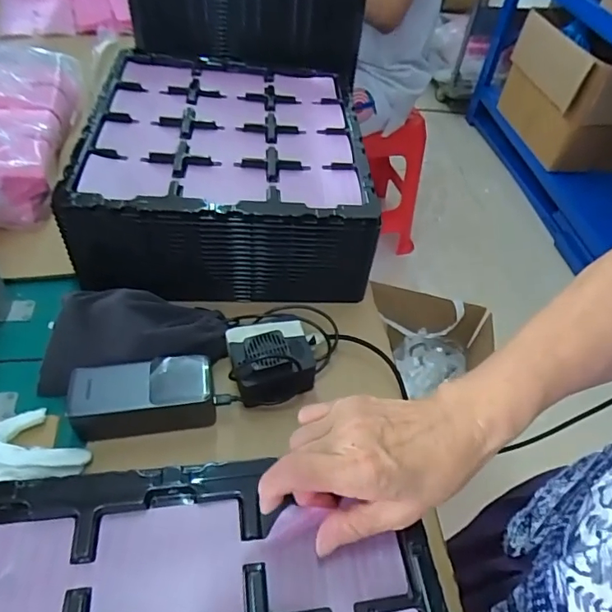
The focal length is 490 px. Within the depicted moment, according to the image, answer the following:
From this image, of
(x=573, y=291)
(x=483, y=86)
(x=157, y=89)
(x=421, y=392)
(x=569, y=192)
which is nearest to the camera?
(x=573, y=291)

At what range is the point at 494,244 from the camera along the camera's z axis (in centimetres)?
187.1

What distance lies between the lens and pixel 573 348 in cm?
33.2

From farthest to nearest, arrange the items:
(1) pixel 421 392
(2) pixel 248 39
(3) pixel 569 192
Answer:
1. (3) pixel 569 192
2. (1) pixel 421 392
3. (2) pixel 248 39

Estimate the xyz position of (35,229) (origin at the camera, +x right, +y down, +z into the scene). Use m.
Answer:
(-0.354, -0.101, 0.647)

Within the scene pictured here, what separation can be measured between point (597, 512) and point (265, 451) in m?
0.292

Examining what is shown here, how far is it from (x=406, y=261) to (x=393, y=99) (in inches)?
26.43

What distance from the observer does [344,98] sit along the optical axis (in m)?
0.696

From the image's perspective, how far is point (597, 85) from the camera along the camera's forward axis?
156.3 centimetres

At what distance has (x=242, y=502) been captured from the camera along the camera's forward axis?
33.9cm

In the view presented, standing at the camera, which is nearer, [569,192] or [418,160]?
[418,160]

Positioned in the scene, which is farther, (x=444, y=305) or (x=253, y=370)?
(x=444, y=305)

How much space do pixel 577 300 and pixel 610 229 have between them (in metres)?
1.633

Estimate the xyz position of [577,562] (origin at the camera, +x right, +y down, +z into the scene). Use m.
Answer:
(0.163, 0.154, 0.296)

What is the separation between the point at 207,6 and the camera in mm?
805

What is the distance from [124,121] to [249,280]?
257mm

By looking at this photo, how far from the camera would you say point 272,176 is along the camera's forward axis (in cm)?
55.7

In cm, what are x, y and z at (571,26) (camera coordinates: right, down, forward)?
(89.9, -94.6, 167.3)

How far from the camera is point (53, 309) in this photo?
22.70 inches

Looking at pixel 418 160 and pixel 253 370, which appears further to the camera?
pixel 418 160

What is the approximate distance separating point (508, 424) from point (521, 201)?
1950mm

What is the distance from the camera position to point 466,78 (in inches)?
92.20

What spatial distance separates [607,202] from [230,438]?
176.9 cm
